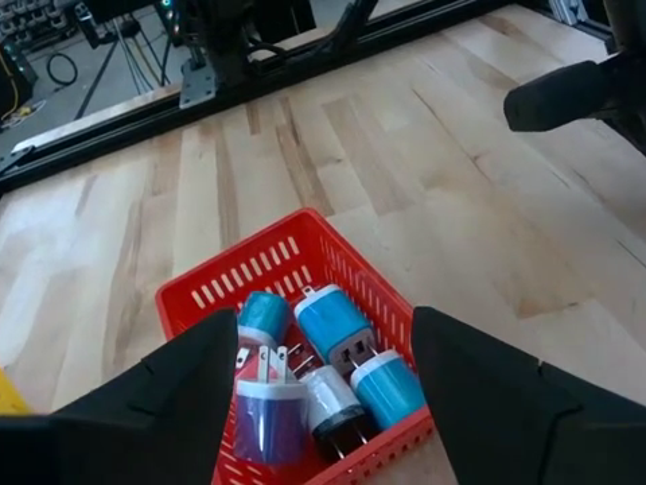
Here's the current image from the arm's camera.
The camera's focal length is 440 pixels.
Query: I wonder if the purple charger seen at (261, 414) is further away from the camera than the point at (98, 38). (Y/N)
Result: N
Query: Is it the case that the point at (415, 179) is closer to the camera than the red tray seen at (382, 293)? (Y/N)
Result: N
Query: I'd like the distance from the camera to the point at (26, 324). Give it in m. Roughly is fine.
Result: Estimated at 0.35 m.
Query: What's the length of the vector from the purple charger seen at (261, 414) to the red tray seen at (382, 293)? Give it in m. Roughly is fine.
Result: ~0.08 m
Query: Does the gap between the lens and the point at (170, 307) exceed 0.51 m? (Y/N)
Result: N
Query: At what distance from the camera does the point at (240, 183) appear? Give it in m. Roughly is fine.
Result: About 0.42 m from the camera.
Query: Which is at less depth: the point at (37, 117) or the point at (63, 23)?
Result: The point at (37, 117), by the look of it.
